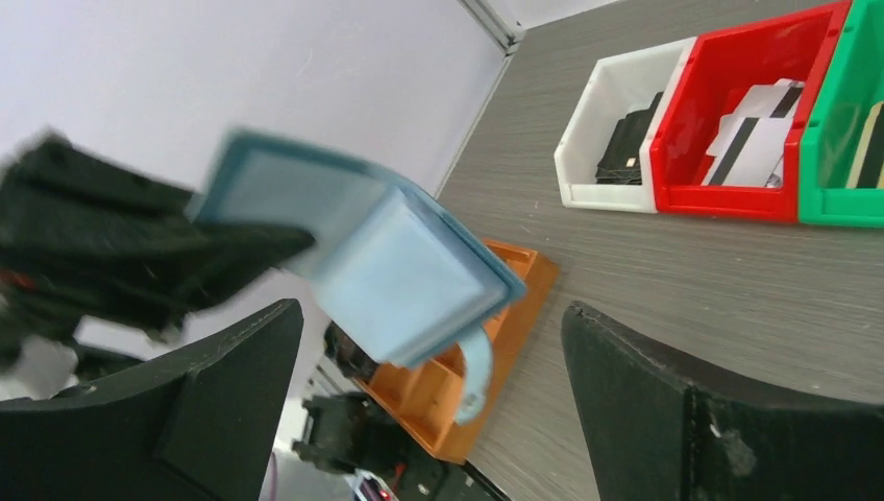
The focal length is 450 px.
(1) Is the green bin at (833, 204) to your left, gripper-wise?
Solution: No
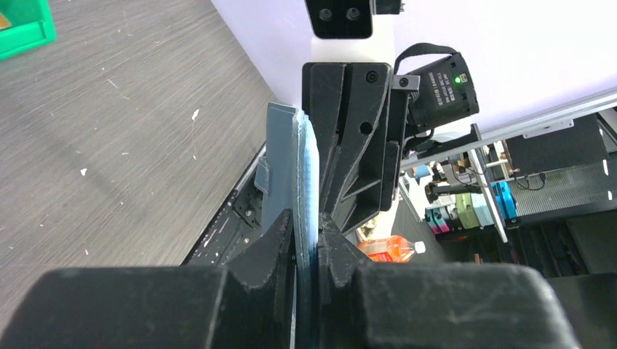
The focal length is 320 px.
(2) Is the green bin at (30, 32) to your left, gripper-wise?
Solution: Yes
